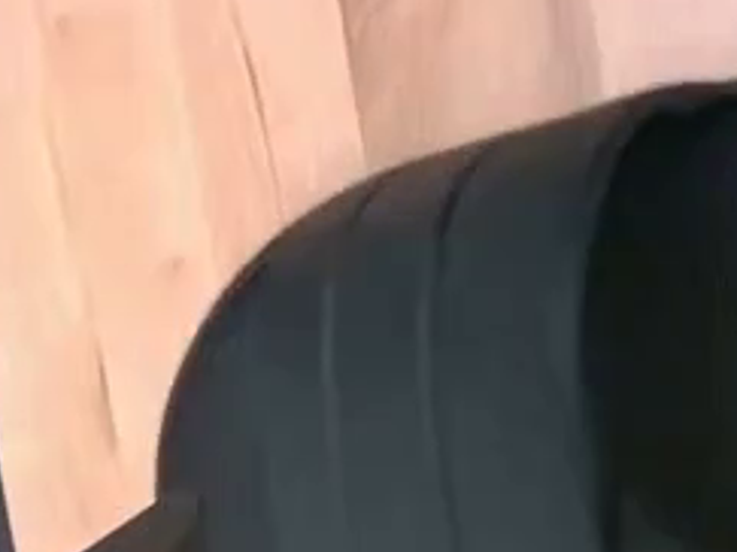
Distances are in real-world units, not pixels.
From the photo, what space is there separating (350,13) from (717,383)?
0.10m

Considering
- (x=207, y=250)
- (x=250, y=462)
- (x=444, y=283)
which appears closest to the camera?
(x=444, y=283)

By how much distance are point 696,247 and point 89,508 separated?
0.18 meters

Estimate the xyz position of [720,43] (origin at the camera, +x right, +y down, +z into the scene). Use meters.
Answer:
(0.056, -0.037, 0.163)

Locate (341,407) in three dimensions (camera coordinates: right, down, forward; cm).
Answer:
(-0.5, 2.2, 16.0)

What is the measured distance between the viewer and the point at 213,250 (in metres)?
0.23

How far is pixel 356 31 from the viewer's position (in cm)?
20.2

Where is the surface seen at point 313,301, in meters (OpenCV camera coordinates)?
(-0.010, 0.005, 0.169)

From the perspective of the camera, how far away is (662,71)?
0.551ft

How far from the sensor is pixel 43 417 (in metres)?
0.27

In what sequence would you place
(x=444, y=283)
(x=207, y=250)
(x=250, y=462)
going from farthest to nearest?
1. (x=207, y=250)
2. (x=250, y=462)
3. (x=444, y=283)

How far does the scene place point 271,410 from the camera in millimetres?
176

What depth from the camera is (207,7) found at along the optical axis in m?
0.23

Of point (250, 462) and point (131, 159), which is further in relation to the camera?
point (131, 159)

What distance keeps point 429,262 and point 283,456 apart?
48mm

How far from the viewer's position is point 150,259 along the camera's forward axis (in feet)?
0.80

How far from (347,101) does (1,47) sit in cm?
11.9

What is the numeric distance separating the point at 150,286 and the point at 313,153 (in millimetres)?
61

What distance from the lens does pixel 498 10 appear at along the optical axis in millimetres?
185

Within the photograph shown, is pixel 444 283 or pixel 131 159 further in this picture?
pixel 131 159

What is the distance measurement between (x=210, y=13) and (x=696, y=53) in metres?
0.11

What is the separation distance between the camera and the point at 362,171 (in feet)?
0.67
